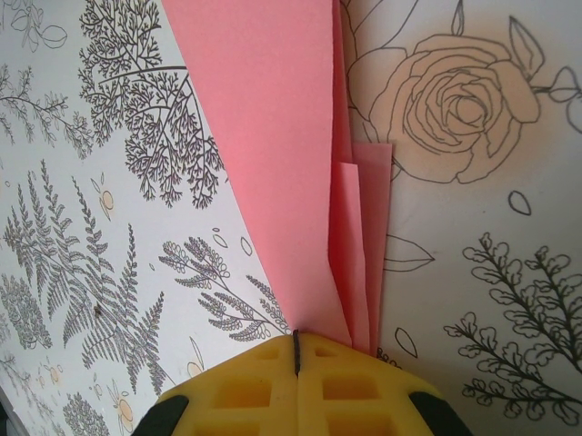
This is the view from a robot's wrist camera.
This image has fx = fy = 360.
Which is closest to the camera between point [288, 391] and point [26, 288]?
(A) point [26, 288]
(B) point [288, 391]
=> B
How far does point [125, 291] lie from the point of view of this shot?
(A) 14.3 cm
(B) 46.6 cm
(C) 8.0 cm
(D) 25.9 cm
=> A
Estimate the camera's range to point [287, 64].
(A) 7.5 cm
(B) 15.5 cm
=> A
How much is the distance from point [125, 291] to point [288, 391]?
(A) 10.5 cm
(B) 18.2 cm
=> A
What depth does the camera see point [275, 90] at?
(A) 24.5 cm
(B) 7.8 cm
(C) 13.8 cm
=> B
